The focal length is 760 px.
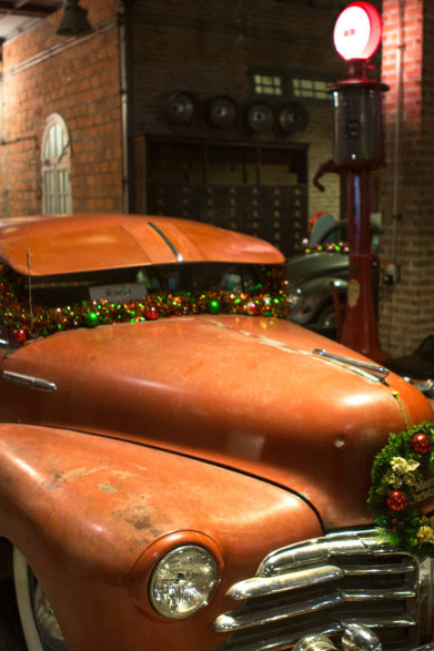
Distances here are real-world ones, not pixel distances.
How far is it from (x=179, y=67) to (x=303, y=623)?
391 inches

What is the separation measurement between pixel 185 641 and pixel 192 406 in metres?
0.78

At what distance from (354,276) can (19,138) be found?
10.3 metres

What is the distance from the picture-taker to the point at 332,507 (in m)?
2.13

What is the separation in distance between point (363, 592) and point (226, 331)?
1.23 m

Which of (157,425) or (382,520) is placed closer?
(382,520)

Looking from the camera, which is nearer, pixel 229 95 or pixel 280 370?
pixel 280 370

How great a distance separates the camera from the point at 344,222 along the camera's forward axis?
897 centimetres

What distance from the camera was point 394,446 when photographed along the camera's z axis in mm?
2152

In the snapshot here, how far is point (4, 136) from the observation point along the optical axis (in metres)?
14.9

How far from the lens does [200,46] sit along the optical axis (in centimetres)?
1101

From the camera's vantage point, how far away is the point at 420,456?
7.06ft

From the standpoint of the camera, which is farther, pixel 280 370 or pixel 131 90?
pixel 131 90

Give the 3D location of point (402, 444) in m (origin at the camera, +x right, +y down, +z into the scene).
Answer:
(0.53, 0.34, 2.16)

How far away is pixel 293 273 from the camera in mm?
8399

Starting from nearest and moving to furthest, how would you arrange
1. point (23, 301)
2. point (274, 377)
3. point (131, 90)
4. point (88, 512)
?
point (88, 512), point (274, 377), point (23, 301), point (131, 90)

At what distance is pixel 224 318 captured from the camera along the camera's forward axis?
327cm

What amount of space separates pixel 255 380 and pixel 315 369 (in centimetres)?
20

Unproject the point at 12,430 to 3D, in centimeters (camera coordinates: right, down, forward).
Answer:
(-71, 37, 268)

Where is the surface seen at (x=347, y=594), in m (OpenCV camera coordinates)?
(0.35, 0.71, 2.00)

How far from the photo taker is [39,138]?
13.4 meters

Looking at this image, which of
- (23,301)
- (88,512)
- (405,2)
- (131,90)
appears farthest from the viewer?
(131,90)

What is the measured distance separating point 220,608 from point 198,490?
33 cm
